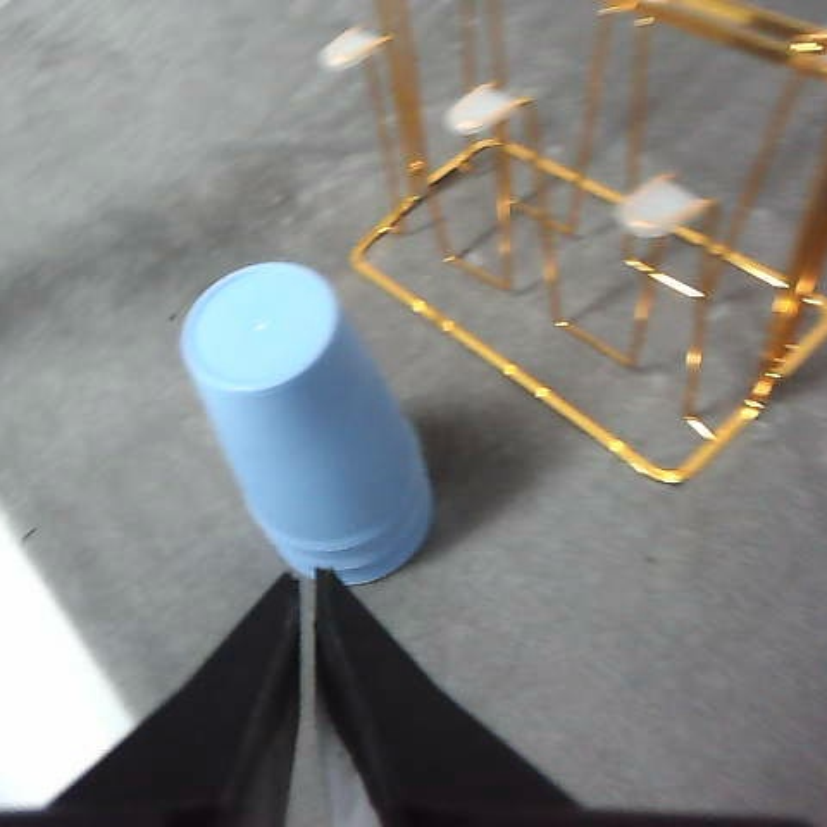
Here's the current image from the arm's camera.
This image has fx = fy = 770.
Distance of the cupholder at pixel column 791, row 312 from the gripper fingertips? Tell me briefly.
I estimate 11.2 in.
